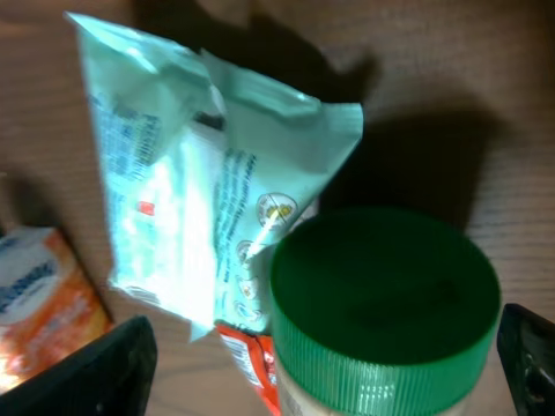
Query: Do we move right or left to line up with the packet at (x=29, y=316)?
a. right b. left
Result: b
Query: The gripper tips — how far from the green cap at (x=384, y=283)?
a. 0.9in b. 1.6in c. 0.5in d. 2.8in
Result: a
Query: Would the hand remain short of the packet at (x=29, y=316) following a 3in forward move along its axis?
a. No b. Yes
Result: a
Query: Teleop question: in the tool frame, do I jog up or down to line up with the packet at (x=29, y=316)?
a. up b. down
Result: b
